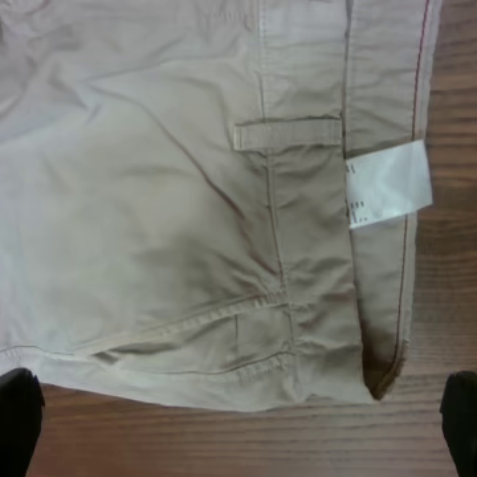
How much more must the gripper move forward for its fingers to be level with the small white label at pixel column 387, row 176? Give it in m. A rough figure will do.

0.15 metres.

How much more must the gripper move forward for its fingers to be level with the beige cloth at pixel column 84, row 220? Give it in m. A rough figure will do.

0.18 metres.

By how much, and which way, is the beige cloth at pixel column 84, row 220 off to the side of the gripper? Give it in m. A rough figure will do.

0.10 metres left.

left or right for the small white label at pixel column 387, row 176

Right.

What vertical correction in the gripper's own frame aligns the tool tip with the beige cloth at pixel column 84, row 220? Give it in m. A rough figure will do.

0.03 metres down.

